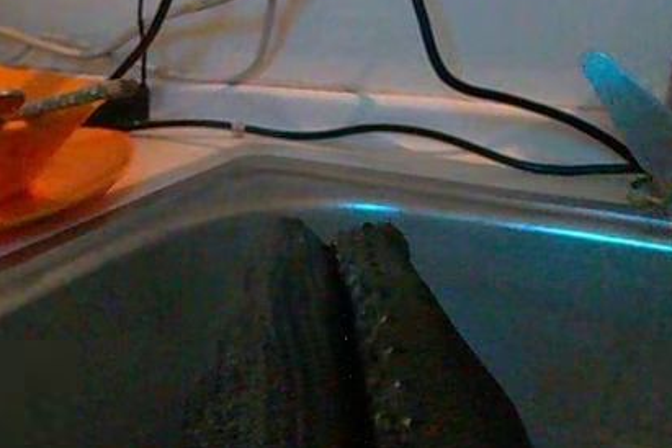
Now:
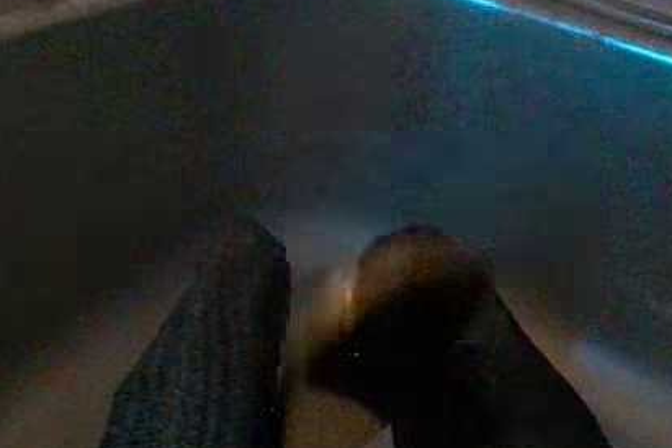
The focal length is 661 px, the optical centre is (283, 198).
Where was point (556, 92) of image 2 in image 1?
[464, 269]
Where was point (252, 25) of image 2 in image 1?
[200, 264]
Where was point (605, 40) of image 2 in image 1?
[491, 222]
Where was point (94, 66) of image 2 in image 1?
[69, 327]
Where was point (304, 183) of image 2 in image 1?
hidden
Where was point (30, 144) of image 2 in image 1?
[21, 406]
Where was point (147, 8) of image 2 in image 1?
[109, 270]
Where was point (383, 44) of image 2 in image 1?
hidden
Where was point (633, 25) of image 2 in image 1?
[509, 205]
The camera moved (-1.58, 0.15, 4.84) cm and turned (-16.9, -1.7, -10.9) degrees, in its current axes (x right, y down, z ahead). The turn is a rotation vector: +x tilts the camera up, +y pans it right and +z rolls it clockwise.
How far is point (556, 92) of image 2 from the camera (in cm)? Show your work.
Same point in image 1: (464, 269)
Lens distortion: small
With the camera's turn undone = (464, 269) rotated by (16.9, 1.7, 10.9) degrees = (488, 109)
Disparity in x = 488 − 556 = -68 px
Pixels from centre = 488 − 283 = 205 px
Depth = (focal length × move right − pixels from centre × move ahead) / disparity = (661 × (-1.58) − 205 × 4.84) / (-68) = (-1044.38 − 992.2) / (-68) = -2036.58 / (-68) = 29.9 cm
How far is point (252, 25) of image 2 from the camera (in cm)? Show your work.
Same point in image 1: (200, 264)
Lens distortion: small
With the camera's turn undone = (200, 264) rotated by (16.9, 1.7, 10.9) degrees = (226, 53)
Disparity in y = 53 − 25 = 28 px
Pixels from centre = 53 − 198 = -145 px
Depth = (focal length × move down − pixels from centre × move ahead) / disparity = (661 × 0.15 − (-145) × 4.84) / 28 = (99.15 − (-701.8)) / 28 = 800.95 / 28 = 28.6 cm
